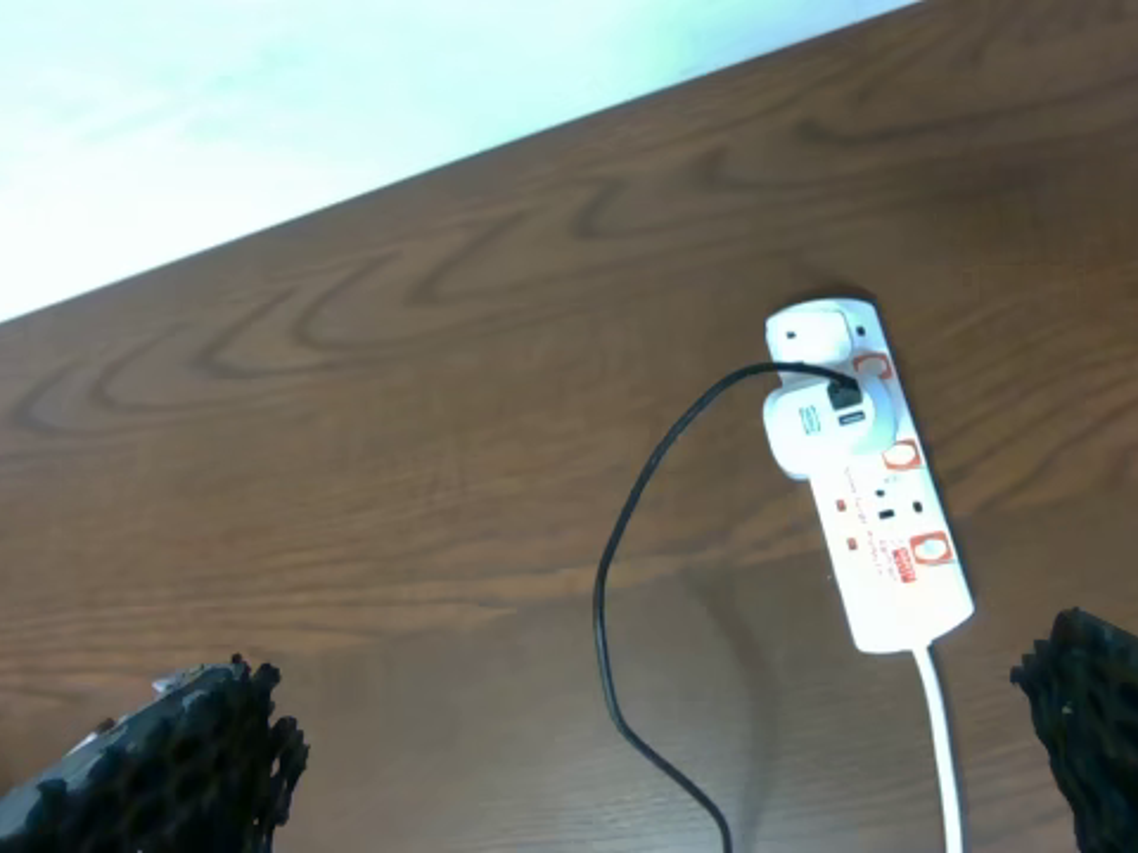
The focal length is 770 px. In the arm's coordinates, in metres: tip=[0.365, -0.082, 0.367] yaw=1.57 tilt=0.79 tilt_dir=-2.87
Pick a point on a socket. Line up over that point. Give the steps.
Socket: pixel (880, 512)
Where the gripper would land: (796, 686)
Offset right in the image ≈ 0.054 m
Offset up in the image ≈ 0.093 m
Image right, in the arm's axes = (cos(yaw), sin(yaw)) = (cos(1.57), sin(1.57)) = (0.001, 1.000)
Image up, in the arm's axes = (-sin(yaw), cos(yaw)) = (-1.000, 0.001)
Move = offset right × image right + offset up × image up = 0.054 × (0.001, 1.000) + 0.093 × (-1.000, 0.001) = (-0.093, 0.054) m
Target = tip + move = (0.365, -0.082) + (-0.093, 0.054) = (0.272, -0.028) m
Distance to move = √((-0.093)² + 0.054²) = 0.108 m
Lined up already (within 0.02 m)? 0.108 ≥ 0.02, so no
